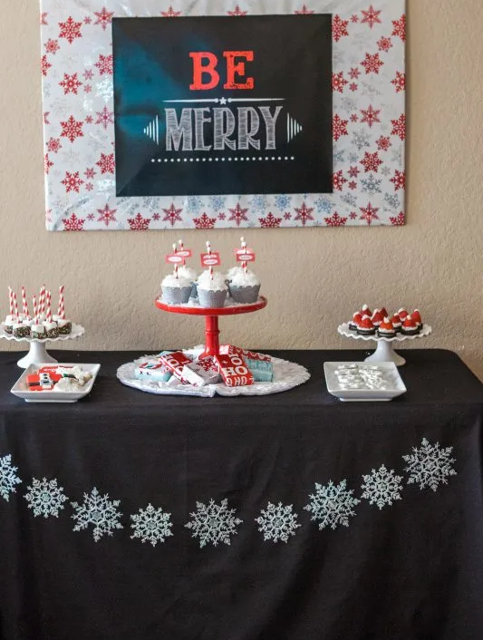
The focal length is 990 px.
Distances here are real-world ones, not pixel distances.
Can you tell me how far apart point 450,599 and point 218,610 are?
52cm

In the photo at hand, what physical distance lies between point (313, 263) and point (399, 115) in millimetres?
438

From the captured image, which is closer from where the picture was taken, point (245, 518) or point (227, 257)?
point (245, 518)

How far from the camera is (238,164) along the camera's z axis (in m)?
2.60

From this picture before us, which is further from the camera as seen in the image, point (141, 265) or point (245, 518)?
point (141, 265)

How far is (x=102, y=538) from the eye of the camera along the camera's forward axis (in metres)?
2.20

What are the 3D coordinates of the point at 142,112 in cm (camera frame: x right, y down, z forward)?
(-26, -53, 257)

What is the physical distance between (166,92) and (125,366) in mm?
715

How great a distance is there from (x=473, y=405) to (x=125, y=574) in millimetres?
862

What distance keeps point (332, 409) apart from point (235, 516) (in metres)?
0.32

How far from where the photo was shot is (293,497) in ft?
7.16

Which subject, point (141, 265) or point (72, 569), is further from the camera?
point (141, 265)

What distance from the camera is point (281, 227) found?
264 cm

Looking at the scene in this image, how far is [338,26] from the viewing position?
2.55 meters

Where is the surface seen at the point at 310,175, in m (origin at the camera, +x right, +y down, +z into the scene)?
(0.18, -0.38, 2.61)

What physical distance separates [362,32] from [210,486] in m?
1.22

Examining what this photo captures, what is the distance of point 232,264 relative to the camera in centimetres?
264

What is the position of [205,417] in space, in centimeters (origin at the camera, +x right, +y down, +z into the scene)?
(-8, 21, 214)

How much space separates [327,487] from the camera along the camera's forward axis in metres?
2.18

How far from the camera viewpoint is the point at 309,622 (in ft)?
7.29

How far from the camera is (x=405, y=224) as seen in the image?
2643 millimetres
